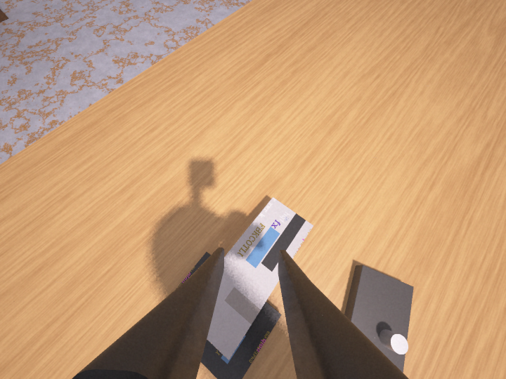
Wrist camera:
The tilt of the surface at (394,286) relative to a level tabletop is 0°.
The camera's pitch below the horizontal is 68°.
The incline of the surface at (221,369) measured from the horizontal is 0°.
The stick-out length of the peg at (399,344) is 2 cm.
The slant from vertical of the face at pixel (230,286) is 82°.
